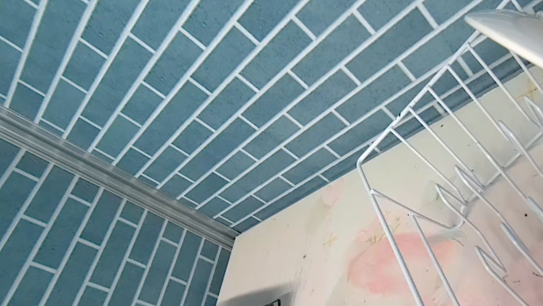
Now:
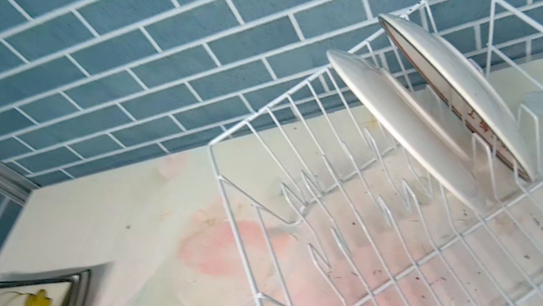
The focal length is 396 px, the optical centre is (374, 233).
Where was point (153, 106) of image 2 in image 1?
[310, 141]
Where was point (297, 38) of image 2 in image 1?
[430, 28]
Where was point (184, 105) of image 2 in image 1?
[334, 132]
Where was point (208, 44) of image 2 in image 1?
[345, 66]
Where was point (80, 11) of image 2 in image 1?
[242, 74]
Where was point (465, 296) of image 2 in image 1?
out of view
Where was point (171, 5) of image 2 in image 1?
[309, 40]
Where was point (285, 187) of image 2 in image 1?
[440, 189]
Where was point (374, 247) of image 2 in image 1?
out of view
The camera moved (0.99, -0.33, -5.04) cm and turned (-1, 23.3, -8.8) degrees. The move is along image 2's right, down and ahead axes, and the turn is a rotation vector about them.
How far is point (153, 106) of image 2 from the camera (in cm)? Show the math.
Match in image 1: (310, 141)
Lens distortion: small, but non-square pixels can throw off triangulation
Estimated depth ≈ 60.9 cm
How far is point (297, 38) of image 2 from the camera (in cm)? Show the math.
Match in image 1: (430, 28)
Lens distortion: small, but non-square pixels can throw off triangulation
Estimated depth ≈ 51.7 cm
